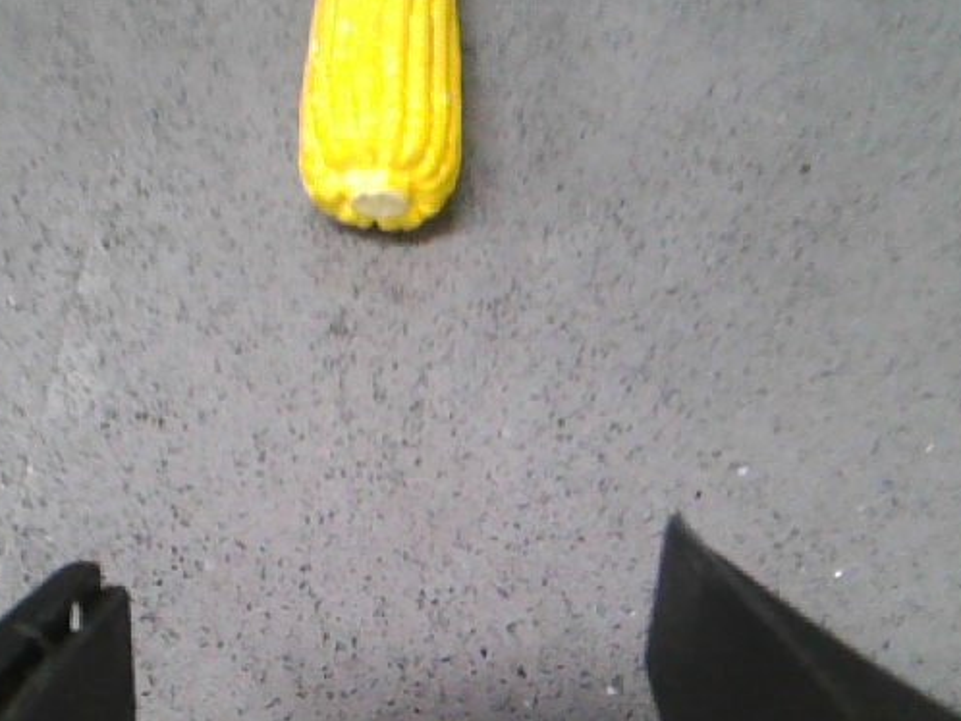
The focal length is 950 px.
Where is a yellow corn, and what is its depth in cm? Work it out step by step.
Location: (383, 72)
Opposite edges: (305, 77), (460, 77)
Size in the image = 460 - 305 = 155 px
True size ≈ 4.9 cm
Depth = focal length · true size / size in the image = 950 · 4.9 / 155 = 30.0 cm
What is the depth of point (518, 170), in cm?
32.6
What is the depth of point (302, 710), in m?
0.235
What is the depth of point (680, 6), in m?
0.369
